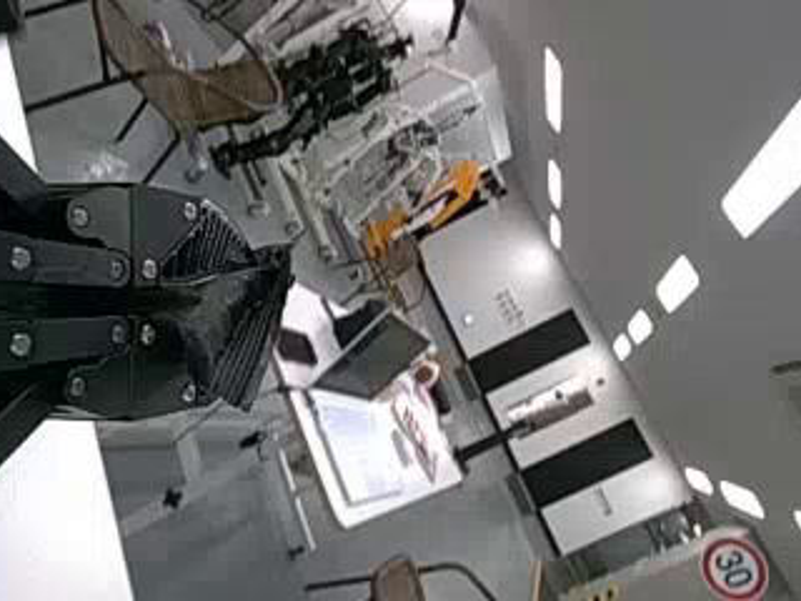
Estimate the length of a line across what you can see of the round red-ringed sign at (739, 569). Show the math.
Real size ≈ 45.3 cm
Endpoints: (702, 569), (767, 569)
Apparent size = 767 − 702 = 65 px
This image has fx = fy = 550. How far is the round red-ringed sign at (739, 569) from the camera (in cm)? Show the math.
Distance = focal length × real size / apparent size = 550 × 45.3 / 65 = 383.3 cm
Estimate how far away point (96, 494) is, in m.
0.445
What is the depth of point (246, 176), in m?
3.639
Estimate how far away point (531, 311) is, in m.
8.733
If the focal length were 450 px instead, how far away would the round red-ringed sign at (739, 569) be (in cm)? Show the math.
Distance = focal length × real size / apparent size = 450 × 45.3 / 65 = 313.6 cm
